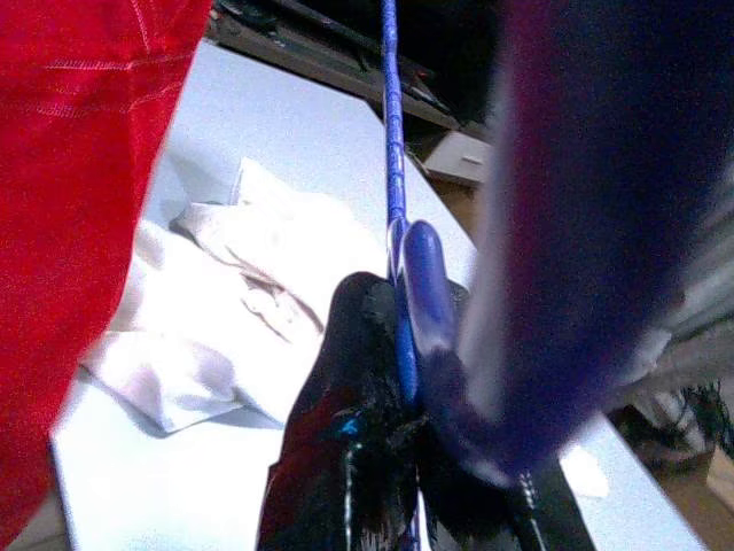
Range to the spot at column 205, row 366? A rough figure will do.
approx. 33 cm

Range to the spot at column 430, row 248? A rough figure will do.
approx. 8 cm

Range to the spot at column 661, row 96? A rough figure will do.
approx. 5 cm

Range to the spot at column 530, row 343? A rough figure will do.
approx. 6 cm

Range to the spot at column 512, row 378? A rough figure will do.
approx. 6 cm

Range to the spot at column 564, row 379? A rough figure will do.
approx. 6 cm

